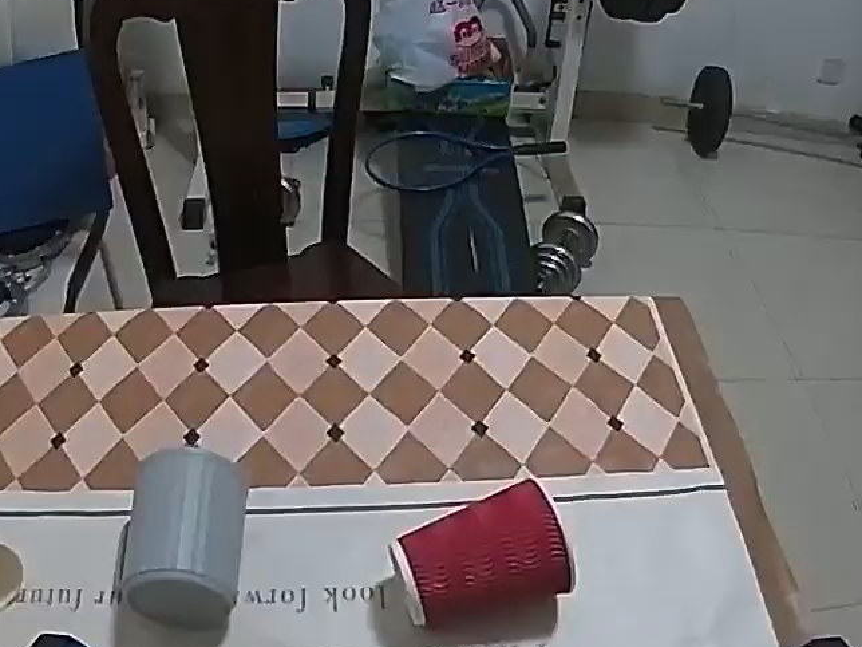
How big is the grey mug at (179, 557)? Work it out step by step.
Physical span: about 12.4 cm
Opposite edges: (173, 626), (191, 448)
Apparent span = sqrt((191 - 173)^2 + (626 - 448)^2) = 179 px
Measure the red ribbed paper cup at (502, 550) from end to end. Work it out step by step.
Physical span: about 11.2 cm
Opposite edges: (401, 585), (562, 531)
Apparent span = sqrt((562 - 401)^2 + (585 - 531)^2) = 170 px
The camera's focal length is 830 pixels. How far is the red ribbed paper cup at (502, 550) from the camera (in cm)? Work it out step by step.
Depth = focal length * physical span / apparent span = 830 * 11.2 / 170 = 54.7 cm
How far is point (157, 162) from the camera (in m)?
2.291
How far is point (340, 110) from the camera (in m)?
1.229
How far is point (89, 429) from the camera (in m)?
0.663
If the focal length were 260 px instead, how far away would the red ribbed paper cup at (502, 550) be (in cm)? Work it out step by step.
Depth = focal length * physical span / apparent span = 260 * 11.2 / 170 = 17.1 cm
